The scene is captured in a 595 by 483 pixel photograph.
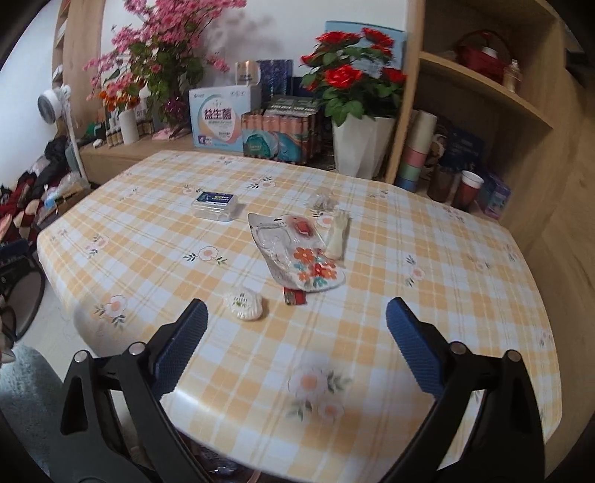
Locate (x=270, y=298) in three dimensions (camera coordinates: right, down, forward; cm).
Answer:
(-3.5, 7.5, 27.4)

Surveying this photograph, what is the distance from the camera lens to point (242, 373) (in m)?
0.199

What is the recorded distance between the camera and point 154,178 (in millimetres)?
515

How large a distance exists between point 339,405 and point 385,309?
0.453 ft

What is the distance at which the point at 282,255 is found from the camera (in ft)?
1.022

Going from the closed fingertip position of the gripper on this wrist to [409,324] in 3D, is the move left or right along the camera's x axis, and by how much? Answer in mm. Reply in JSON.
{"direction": "right", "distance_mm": 48}

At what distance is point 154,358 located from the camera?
0.063 m

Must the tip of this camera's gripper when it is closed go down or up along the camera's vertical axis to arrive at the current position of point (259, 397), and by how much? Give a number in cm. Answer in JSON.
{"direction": "down", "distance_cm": 11.9}

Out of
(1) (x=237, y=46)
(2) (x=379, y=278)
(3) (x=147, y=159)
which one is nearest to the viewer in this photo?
(2) (x=379, y=278)

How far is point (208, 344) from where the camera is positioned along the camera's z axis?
0.219 metres

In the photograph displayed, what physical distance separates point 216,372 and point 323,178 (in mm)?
464

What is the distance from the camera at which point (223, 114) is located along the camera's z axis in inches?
26.05

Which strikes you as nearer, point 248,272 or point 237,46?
point 248,272

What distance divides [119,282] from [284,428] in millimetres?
297

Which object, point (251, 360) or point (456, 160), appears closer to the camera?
point (251, 360)

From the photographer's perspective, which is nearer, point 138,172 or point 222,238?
point 222,238

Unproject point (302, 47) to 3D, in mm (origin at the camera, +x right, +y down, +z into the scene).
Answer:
(17, -747, 666)

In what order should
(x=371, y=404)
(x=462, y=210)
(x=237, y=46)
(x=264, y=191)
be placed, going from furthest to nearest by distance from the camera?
(x=237, y=46), (x=462, y=210), (x=264, y=191), (x=371, y=404)

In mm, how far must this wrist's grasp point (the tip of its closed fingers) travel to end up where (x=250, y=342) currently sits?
136

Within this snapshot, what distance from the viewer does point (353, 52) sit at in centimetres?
35.3

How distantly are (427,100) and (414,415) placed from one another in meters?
0.881

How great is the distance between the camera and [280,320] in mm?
253

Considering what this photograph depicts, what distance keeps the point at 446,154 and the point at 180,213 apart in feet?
2.696

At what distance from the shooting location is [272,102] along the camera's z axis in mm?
681

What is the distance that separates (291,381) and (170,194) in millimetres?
446

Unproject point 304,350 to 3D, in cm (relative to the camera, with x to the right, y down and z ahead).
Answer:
(0.6, 12.1, 22.5)

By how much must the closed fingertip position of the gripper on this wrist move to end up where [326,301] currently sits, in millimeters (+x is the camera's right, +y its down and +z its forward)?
(34, 43, 148)
